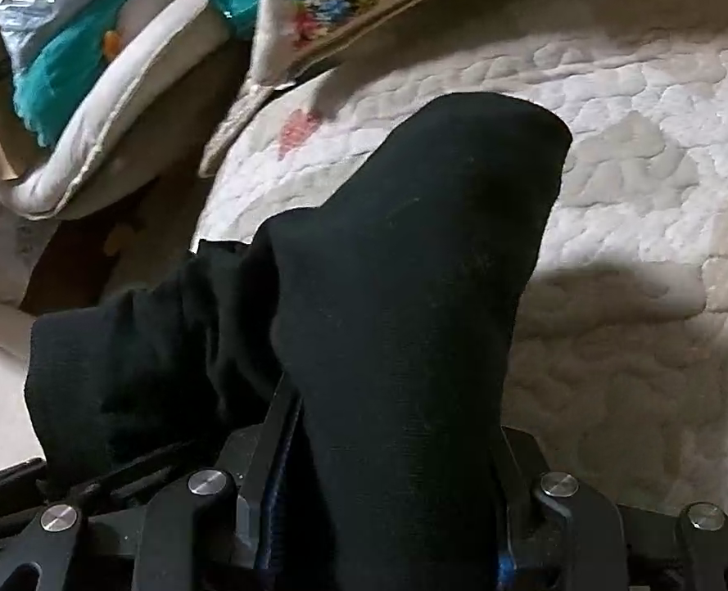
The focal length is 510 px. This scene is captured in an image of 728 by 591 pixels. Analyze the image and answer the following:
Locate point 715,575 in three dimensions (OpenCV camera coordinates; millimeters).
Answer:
(51, 43, 52)

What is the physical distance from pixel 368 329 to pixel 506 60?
22.5 cm

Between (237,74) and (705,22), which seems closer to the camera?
(705,22)

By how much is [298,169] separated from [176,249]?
80.2 centimetres

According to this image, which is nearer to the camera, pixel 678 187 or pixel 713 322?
pixel 713 322

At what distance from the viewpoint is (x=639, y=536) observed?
0.066 m

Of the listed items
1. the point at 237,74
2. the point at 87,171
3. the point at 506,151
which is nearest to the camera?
the point at 506,151

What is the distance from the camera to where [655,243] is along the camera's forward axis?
18.7 cm

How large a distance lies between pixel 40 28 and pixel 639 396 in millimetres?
669

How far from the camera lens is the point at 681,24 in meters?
0.206

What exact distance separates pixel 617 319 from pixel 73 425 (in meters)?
0.203

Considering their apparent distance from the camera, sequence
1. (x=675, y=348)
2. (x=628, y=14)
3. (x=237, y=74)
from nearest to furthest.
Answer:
(x=675, y=348)
(x=628, y=14)
(x=237, y=74)

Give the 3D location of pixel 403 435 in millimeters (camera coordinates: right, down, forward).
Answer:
(7, 26, 90)

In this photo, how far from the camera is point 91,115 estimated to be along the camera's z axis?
44.7cm

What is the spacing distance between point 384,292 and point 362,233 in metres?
0.019

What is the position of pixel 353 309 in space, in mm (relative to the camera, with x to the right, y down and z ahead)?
(-2, 3, 111)

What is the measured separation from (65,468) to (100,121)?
1.360 ft

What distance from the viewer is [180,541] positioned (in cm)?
6.4

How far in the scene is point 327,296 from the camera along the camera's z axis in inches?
4.60

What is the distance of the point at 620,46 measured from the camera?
8.89 inches

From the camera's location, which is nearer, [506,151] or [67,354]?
[506,151]

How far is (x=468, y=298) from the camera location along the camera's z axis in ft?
0.336

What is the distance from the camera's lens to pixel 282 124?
1.203 ft
